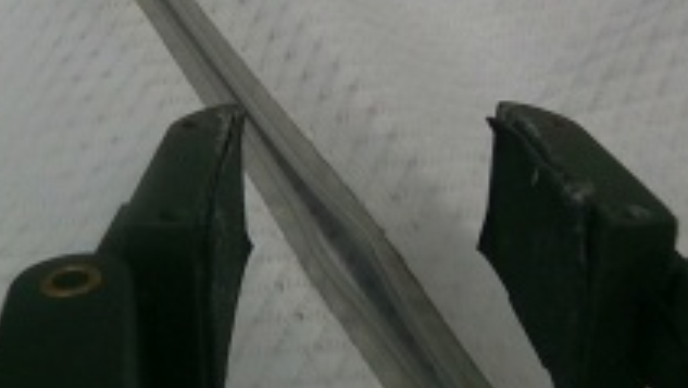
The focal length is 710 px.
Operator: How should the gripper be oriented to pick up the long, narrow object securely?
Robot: The gripper should be rotated so that its jaws close across the narrow width of the object, and it should grip gently.
Operator: What is the distance between the camera and the spot seen at column 291, row 187?
Robot: about 15.7 centimetres
Operator: Point column 376, row 324 closer than point column 513, row 128?
Robot: nope
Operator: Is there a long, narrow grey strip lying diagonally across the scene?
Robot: Yes, a long, narrow grey strip runs diagonally across the scene.
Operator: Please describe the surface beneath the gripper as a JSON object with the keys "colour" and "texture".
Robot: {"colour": "white", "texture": "bumpy, with a repeating raised or dimpled pattern"}
Operator: What's the depth of point column 47, row 66 in this frame?
Robot: about 17.3 centimetres
Operator: does point column 259, row 350 sit closer to the lens than point column 650, row 239 does
Robot: nope
